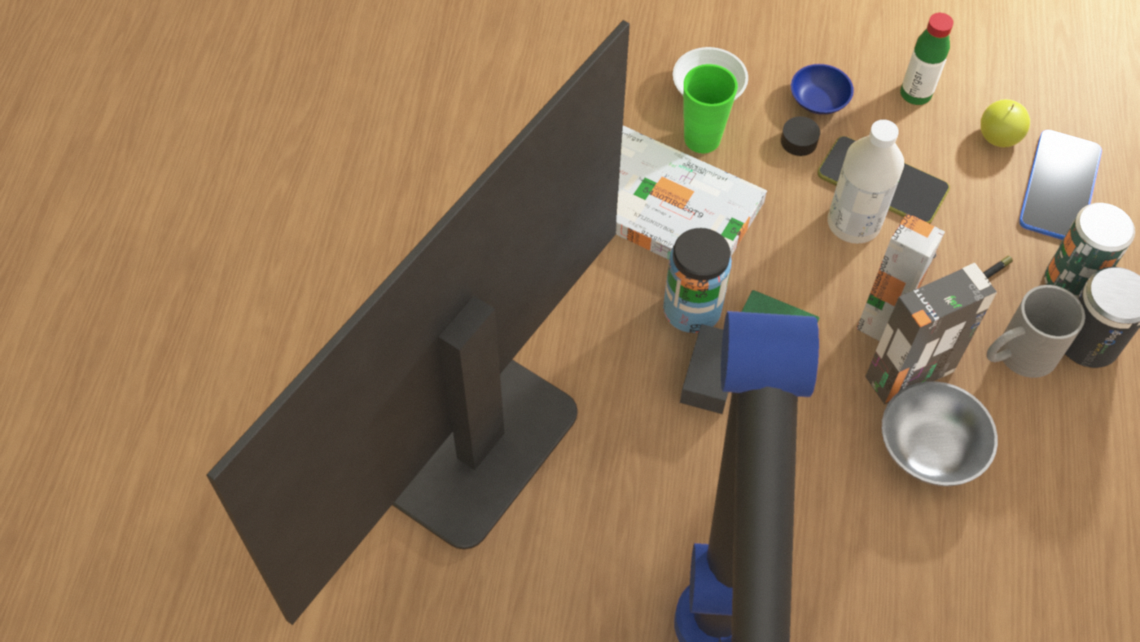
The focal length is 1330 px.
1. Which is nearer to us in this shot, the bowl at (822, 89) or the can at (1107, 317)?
It's the can.
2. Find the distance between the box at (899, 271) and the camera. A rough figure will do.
Approximately 1.4 m.
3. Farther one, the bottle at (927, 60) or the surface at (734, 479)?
That would be the bottle at (927, 60).
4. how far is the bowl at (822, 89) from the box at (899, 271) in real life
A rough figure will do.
approx 0.4 m
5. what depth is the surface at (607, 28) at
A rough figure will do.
Looks like 1.8 m.
